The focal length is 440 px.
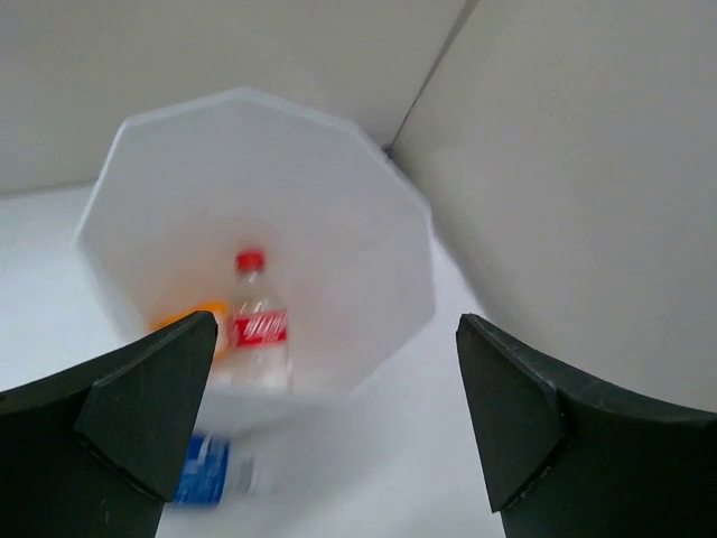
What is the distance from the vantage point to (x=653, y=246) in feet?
1.639

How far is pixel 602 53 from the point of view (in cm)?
49.5

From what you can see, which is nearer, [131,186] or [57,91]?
[131,186]

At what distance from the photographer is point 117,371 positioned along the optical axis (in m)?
0.092

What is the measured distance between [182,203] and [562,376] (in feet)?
1.063

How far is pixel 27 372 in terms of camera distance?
42.1 centimetres

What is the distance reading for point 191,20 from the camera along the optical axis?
438 mm

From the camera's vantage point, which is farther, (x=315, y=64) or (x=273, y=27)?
(x=315, y=64)

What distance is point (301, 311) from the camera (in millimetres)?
523

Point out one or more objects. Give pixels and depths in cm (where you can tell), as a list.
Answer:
- red-label bottle (258,331): 48.4 cm
- orange bottle (222,336)

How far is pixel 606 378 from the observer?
58.8 centimetres

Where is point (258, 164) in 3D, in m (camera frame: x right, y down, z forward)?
(-0.077, -0.092, 0.370)

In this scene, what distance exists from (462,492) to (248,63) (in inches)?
22.55

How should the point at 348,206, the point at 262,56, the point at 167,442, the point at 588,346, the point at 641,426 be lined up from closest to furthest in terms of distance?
the point at 641,426 < the point at 167,442 < the point at 348,206 < the point at 262,56 < the point at 588,346

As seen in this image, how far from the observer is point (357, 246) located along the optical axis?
0.421 m

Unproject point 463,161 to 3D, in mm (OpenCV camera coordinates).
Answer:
(182, -179, 707)

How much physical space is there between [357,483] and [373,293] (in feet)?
0.749

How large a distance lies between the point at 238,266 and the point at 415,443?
0.984 ft
